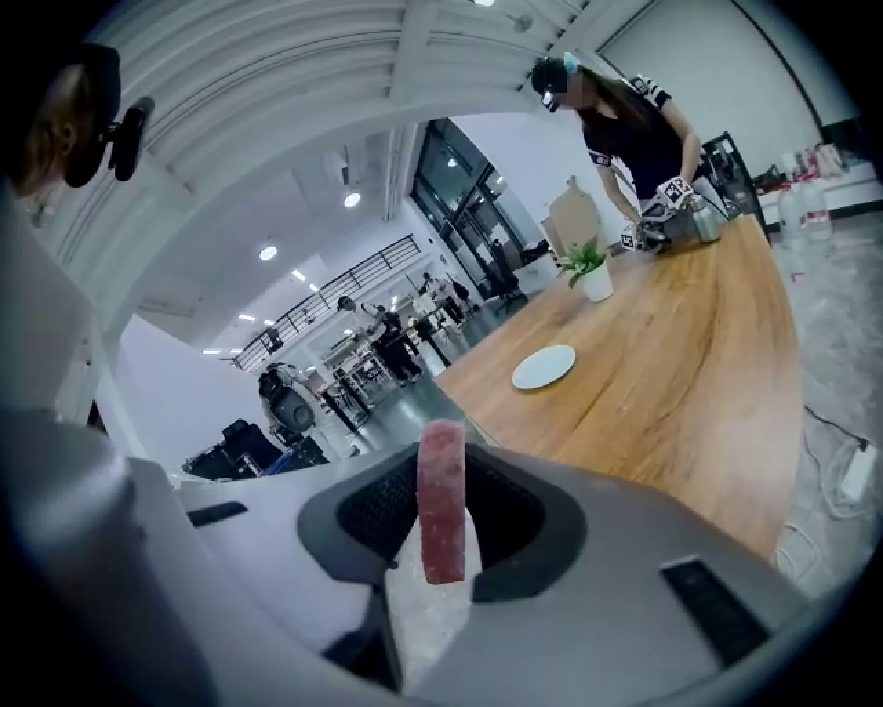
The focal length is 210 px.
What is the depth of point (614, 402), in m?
0.255
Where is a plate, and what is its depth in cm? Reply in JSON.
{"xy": [544, 366], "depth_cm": 45.9}
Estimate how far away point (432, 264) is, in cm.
635.6
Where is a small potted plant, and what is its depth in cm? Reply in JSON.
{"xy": [593, 269], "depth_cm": 51.3}
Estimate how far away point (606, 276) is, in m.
0.520
